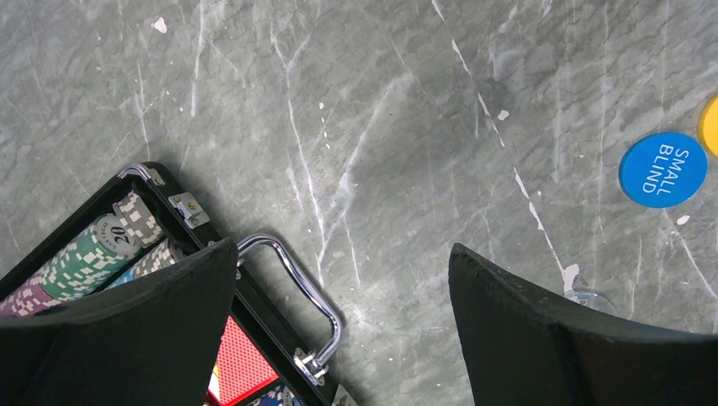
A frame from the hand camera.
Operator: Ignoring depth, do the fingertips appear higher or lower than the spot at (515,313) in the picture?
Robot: higher
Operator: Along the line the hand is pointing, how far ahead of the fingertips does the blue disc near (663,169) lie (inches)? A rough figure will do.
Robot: 4 in
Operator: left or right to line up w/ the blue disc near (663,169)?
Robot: right
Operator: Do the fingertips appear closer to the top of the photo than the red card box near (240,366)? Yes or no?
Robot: yes
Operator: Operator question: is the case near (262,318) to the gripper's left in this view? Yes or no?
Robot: yes
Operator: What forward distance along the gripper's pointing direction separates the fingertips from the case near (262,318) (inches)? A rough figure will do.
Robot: 1 in
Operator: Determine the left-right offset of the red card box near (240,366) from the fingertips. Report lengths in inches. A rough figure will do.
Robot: 3 in to the left
